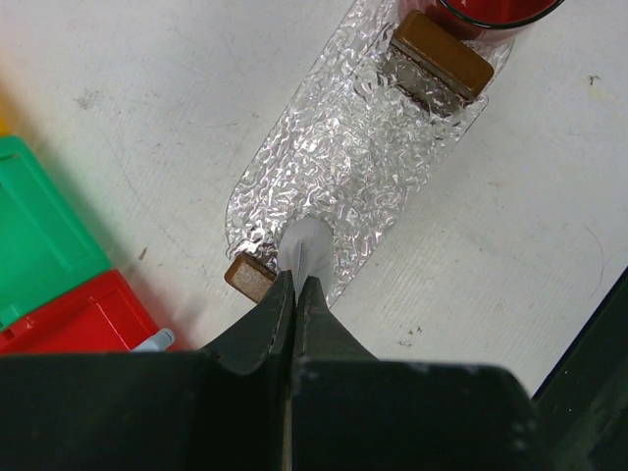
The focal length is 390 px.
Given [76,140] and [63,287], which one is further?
[76,140]

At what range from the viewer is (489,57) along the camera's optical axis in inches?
11.10

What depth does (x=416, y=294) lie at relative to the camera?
31.4cm

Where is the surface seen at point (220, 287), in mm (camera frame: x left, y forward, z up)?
(76, 321, -40)

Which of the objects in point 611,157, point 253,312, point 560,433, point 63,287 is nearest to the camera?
point 253,312

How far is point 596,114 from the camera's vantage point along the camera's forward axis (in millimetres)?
287

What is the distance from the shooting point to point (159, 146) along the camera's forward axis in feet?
1.006

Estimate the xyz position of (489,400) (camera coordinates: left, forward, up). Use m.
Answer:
(-0.014, 0.031, -0.013)

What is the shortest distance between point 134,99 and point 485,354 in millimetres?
352

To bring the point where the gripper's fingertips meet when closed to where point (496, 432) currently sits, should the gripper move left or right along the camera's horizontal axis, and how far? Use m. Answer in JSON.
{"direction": "right", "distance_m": 0.019}

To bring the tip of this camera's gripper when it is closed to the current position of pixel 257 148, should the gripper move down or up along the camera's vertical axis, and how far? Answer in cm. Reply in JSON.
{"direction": "up", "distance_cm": 8.9}

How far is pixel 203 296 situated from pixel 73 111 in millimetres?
182

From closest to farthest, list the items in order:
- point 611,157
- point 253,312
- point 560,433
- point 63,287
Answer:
point 253,312 < point 63,287 < point 611,157 < point 560,433

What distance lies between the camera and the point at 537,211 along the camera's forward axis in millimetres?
300

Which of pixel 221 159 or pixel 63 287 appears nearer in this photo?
pixel 63 287

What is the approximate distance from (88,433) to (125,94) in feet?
1.079

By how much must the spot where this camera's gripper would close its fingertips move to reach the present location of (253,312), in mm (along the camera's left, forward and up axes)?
(11, -47, -2)

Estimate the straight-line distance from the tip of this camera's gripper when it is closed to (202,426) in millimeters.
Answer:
112

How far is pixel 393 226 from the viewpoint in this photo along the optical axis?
30.6 cm

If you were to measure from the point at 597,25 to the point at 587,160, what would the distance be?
0.317 ft

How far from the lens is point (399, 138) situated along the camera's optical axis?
0.291 meters

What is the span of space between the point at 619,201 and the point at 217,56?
331mm

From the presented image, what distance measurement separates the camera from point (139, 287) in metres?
0.324

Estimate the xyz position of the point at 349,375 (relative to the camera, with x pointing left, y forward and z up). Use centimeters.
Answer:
(-0.3, 3.2, -1.1)

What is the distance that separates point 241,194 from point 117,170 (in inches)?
4.10

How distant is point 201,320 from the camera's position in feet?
1.070

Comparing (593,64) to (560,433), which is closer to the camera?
(593,64)
